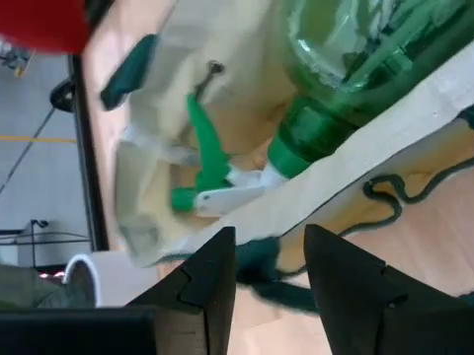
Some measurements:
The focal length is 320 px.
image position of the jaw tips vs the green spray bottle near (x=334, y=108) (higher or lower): lower
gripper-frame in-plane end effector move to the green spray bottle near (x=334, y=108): right 3 cm, then up 4 cm
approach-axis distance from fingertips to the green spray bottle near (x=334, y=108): 5 cm
